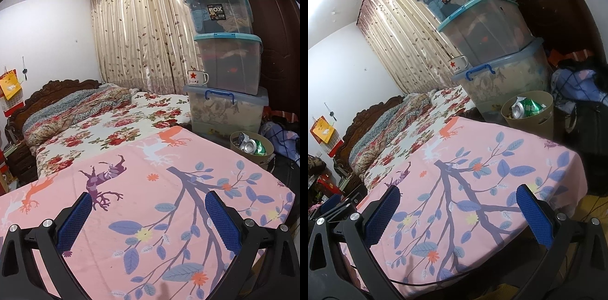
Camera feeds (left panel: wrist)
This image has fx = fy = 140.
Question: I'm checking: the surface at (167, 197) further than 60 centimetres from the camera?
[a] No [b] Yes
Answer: a

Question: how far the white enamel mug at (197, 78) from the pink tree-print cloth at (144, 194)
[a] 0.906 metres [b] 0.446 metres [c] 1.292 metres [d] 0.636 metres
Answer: d

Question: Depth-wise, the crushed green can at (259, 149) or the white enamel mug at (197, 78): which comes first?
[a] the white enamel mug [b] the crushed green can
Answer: b

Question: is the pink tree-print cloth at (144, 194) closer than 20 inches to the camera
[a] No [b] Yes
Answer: b

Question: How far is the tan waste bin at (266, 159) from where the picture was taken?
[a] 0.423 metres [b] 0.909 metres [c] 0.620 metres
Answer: a

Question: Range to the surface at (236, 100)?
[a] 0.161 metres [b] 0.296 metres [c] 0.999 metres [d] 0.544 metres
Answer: d

